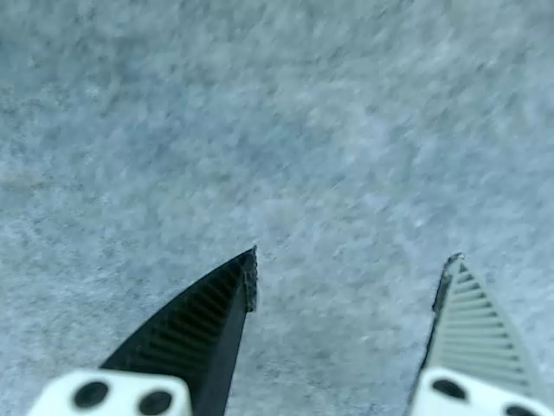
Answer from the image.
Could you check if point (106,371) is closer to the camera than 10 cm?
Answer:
yes
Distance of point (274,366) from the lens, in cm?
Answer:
19.3 cm.
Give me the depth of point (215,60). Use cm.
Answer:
Around 13.1 cm.
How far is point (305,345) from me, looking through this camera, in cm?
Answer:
Depth: 18.5 cm.
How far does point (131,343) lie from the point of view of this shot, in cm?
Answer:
8.8 cm, roughly.
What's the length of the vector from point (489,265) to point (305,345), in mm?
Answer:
They're about 88 mm apart.
